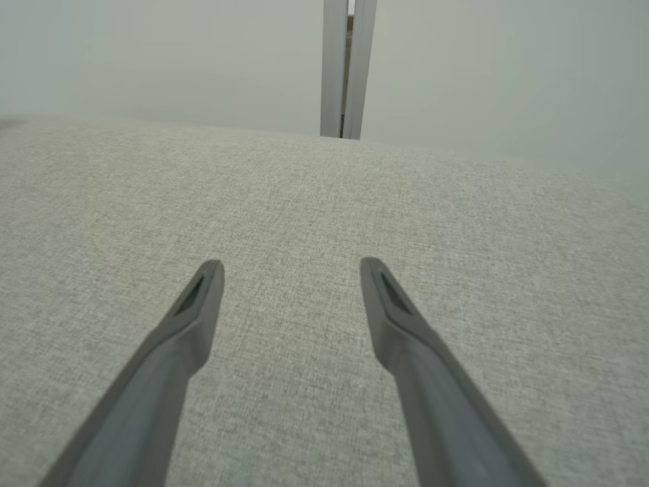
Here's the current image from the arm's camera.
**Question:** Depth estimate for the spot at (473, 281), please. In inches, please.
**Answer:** 7.0 inches

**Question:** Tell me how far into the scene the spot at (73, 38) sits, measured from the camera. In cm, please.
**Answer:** 61.9 centimeters

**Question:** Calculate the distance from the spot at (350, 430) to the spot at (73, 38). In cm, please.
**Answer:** 86.4 centimeters

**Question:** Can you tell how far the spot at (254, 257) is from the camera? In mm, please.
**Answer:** 178 millimeters

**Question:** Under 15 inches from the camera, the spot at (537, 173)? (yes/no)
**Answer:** Yes

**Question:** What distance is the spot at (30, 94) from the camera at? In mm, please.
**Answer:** 722 millimeters

